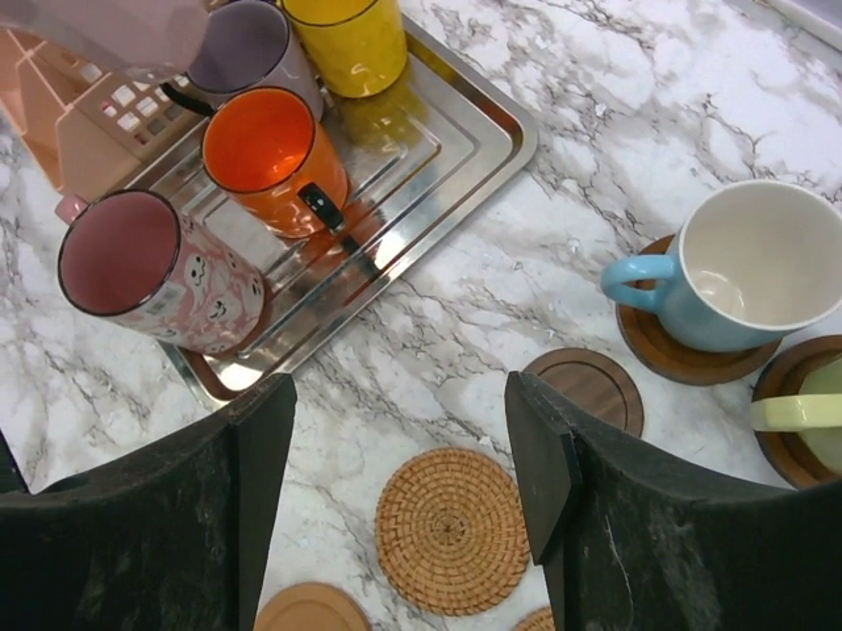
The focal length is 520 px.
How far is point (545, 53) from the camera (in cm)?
44.6
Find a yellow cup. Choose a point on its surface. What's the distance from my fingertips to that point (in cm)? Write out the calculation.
Where the fingertips would meet: at (399, 381), depth ~ 14.9 cm
Yellow cup: at (351, 38), depth ~ 39.4 cm
Ahead = object depth - fingertip depth = 39.4 - 14.9 = 24.5 cm
Right of the fingertips ~ -4.8 cm
Down from the fingertips ~ -23.2 cm
Distance = sqrt(ahead**2 + right**2 + down**2) = sqrt(24.5**2 + (-4.8)**2 + (-23.2)**2) = 34.1 cm
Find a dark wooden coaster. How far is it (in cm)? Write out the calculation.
Location: (592, 380)
Edge pixels: (547, 352), (644, 414)
Apparent span = sqrt((644 - 547)**2 + (414 - 352)**2) = 115 px
True span ~ 7.6 cm
Distance from the camera = focal length * true span / apparent span = 520 * 7.6 / 115 = 34.4 cm
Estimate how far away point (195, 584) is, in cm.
8.1
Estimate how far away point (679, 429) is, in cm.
34.6
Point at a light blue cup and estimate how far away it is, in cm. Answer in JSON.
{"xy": [746, 275], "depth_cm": 32.9}
